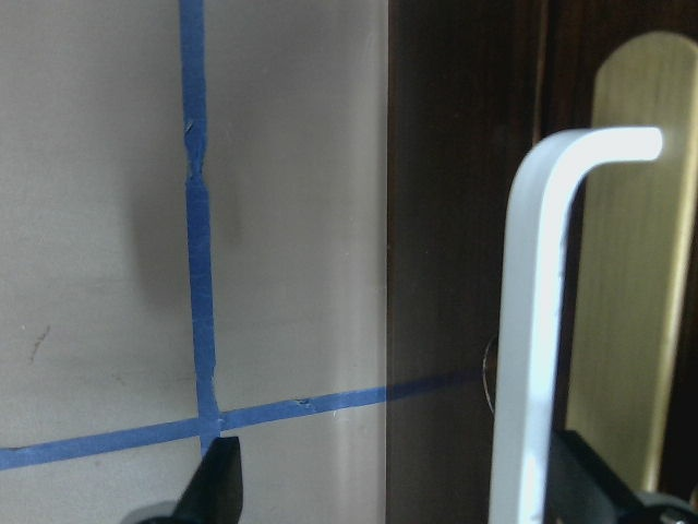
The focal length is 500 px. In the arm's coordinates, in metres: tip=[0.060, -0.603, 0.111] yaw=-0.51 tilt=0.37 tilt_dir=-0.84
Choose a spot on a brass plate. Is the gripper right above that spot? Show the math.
Brass plate: at (633, 274)
Spot straight below the gripper: (299, 328)
Offset right in the image ≈ 0.045 m
Offset up in the image ≈ 0.061 m
Image right, in the arm's axes = (cos(yaw), sin(yaw)) = (cos(-0.51), sin(-0.51)) = (0.873, -0.488)
Image up, in the arm's axes = (-sin(yaw), cos(yaw)) = (0.488, 0.873)
Move = offset right * image right + offset up * image up = 0.045 * (0.873, -0.488) + 0.061 * (0.488, 0.873) = (0.069, 0.031) m
Goal = tip + move = (0.060, -0.603) + (0.069, 0.031) = (0.129, -0.572) m
Length of the move = sqrt(0.069^2 + 0.031^2) = 0.076 m
Lined up (within 0.02 m)? 0.076 >= 0.02, so no
